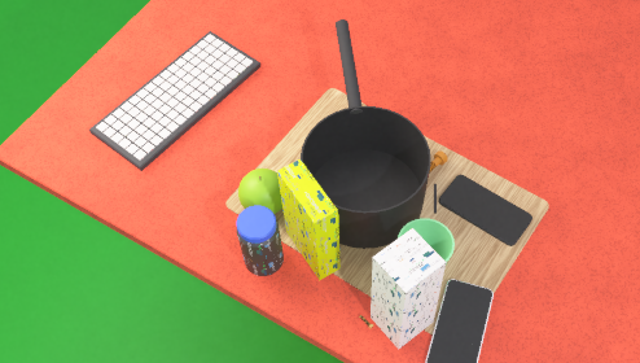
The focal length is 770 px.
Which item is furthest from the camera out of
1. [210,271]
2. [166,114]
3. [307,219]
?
[166,114]

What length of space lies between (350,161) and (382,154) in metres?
0.06

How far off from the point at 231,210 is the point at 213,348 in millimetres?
892

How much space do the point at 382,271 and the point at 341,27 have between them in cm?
48.1

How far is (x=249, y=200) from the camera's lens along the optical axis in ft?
3.96

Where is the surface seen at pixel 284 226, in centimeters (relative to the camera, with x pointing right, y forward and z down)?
(-5.7, 124.5, 7.3)

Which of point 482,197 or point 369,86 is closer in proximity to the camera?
point 482,197

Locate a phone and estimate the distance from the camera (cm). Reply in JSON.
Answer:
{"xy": [486, 210], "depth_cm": 123.6}

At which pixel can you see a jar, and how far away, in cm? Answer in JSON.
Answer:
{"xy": [259, 240], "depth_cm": 110.4}

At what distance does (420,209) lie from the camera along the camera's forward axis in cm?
121.8

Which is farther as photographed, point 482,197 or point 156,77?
point 156,77

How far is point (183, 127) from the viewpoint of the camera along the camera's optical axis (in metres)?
1.35

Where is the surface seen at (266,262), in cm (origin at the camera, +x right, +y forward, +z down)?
(-8.1, 115.8, 12.2)

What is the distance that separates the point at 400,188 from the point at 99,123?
53.9 cm

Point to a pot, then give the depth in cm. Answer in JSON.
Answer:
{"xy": [368, 163], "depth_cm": 130.1}

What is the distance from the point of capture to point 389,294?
1.02 meters

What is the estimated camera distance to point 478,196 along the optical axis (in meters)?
1.25

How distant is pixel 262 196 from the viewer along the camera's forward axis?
120.1 centimetres

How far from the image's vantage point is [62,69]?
2623 mm

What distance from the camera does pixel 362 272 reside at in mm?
1193

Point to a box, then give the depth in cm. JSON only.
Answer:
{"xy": [310, 218], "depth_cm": 104.9}
